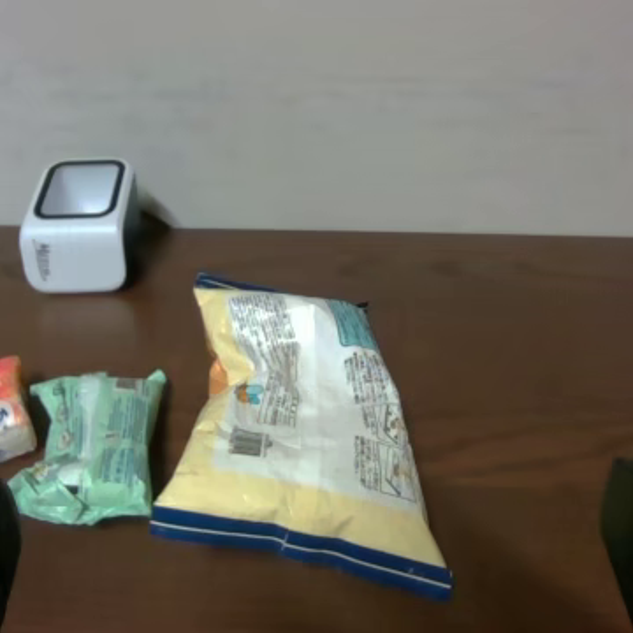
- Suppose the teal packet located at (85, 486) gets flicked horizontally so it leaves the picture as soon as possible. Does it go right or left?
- left
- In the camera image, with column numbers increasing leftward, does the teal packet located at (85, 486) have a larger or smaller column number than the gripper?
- larger
